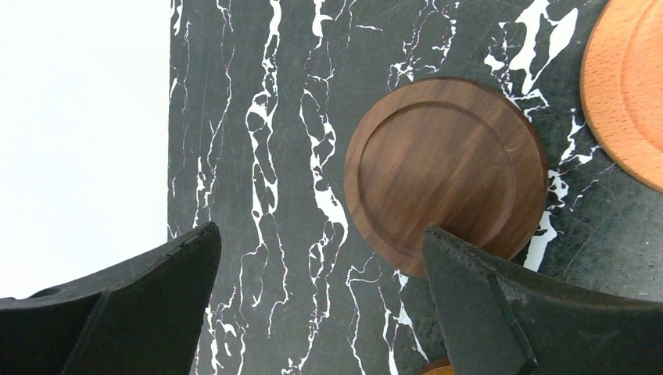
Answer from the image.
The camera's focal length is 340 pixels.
Input: Looking at this photo, would you say the spot at (355, 359) is nearer to the camera than the spot at (479, 18)?
Output: No.
Input: is the spot at (368, 355) more distant from the lens than the spot at (205, 200)
Output: No.
Input: Can you estimate how far the spot at (479, 18) is from the spot at (205, 200)?
Output: 21.9 centimetres.
Input: please estimate depth for the spot at (327, 32)
Output: 17.9 centimetres.
Input: What distance is the spot at (592, 203) from the camera at?
Output: 12.0 centimetres.
